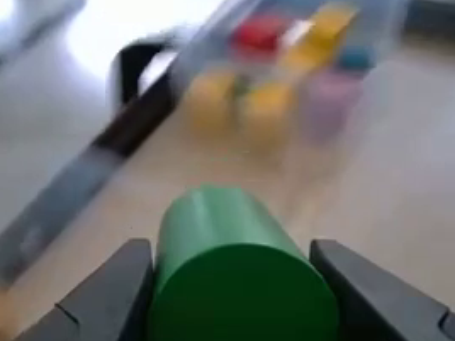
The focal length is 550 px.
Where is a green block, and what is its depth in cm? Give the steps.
Pixel: (243, 307)
Endpoints: (153, 298), (337, 321)
Apparent span = √((337 − 153)² + (321 − 298)²) = 185 px
Actual span ≈ 2.8 cm
Depth = focal length × actual span / apparent span = 550 × 2.8 / 185 = 8.3 cm
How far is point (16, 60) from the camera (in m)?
2.10
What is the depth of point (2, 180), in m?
0.30
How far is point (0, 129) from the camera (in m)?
1.79
